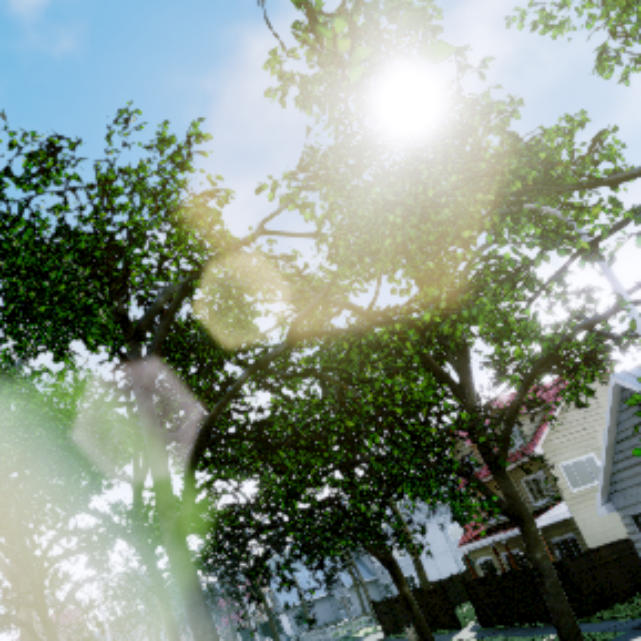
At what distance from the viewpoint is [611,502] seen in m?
23.5

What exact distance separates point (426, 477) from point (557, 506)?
16.4m

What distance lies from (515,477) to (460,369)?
14896 mm

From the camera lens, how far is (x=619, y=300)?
9.05 m

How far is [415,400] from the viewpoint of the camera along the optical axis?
18657 millimetres

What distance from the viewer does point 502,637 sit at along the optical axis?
91.9 feet

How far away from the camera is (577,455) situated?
3538 cm

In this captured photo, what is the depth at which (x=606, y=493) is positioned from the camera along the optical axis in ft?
77.2

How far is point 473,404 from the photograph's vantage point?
80.9ft

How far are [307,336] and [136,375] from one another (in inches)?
232

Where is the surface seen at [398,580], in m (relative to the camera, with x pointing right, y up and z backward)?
(3.09, -11.51, -31.70)

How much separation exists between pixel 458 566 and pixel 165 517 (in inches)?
2272

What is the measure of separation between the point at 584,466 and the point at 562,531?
3.15 meters

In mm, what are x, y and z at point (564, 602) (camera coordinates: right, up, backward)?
(6933, -8443, -22249)

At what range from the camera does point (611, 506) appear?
23459mm

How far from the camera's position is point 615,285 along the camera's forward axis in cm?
1680

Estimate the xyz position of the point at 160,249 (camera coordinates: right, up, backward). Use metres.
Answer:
(-4.46, 1.87, -18.85)
